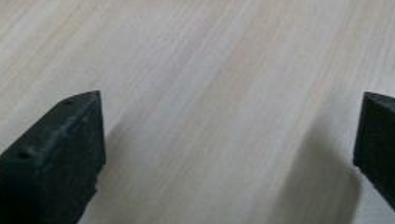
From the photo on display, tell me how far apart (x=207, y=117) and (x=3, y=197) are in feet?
0.21

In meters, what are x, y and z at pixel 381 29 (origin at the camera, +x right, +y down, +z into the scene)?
(0.071, -0.032, 0.127)

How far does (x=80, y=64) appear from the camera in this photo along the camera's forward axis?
11.8cm

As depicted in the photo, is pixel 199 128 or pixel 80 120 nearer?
pixel 80 120

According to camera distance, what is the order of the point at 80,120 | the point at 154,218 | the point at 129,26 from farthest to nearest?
the point at 129,26
the point at 154,218
the point at 80,120

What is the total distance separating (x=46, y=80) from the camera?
116 mm

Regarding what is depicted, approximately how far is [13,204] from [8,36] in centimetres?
8.0

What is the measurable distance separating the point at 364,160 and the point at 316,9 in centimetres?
6.6

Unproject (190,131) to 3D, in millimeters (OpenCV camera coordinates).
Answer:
(-2, 6, 112)

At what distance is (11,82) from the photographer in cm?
11.5

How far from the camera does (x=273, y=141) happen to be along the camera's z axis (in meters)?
0.11

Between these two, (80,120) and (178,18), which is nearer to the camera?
(80,120)

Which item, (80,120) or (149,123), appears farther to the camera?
(149,123)

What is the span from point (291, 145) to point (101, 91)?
2.60 inches

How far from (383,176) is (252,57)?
58mm

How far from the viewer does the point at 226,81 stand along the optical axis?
0.387 feet

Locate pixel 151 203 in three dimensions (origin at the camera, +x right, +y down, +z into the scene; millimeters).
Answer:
(-14, 27, 104)

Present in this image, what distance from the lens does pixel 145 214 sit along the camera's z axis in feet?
0.34

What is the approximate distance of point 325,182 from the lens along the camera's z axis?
0.11 meters

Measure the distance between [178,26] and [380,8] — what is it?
0.08 meters

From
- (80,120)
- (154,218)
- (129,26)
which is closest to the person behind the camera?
(80,120)

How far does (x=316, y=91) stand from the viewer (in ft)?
0.39

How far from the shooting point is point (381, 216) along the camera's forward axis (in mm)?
105
